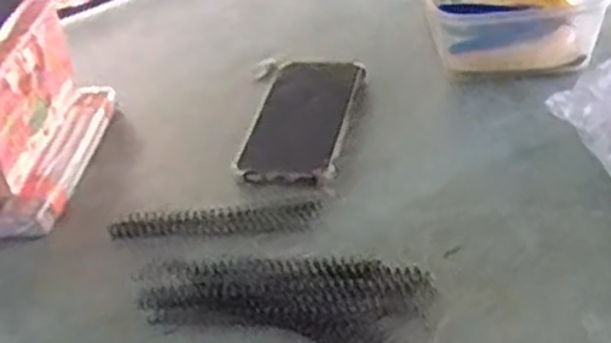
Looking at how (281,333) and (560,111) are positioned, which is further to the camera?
(560,111)

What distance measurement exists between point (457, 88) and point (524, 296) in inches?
11.16

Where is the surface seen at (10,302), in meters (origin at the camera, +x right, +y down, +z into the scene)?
(-0.217, 0.097, 0.665)

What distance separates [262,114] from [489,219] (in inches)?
9.29

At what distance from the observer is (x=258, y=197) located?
0.704 meters

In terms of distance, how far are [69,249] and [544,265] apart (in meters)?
0.362

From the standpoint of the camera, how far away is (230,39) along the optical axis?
3.096ft

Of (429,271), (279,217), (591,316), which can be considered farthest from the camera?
(279,217)

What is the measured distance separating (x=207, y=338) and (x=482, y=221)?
219 mm

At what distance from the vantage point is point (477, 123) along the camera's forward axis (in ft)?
2.538

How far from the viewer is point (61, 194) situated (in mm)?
740

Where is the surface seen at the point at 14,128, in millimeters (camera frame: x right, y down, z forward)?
(-234, -34, 740)

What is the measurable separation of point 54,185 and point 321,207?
0.222 meters

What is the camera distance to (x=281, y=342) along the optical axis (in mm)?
564

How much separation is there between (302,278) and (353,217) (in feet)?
0.282

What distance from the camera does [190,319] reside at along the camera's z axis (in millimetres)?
592

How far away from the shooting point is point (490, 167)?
719 mm

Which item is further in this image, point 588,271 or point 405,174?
point 405,174

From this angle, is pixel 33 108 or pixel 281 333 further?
pixel 33 108

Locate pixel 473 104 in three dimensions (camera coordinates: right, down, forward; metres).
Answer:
(0.152, -0.060, 0.791)

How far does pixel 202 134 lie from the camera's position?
782mm

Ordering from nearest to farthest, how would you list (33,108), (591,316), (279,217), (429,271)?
(591,316), (429,271), (279,217), (33,108)

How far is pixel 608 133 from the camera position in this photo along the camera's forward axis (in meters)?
0.683
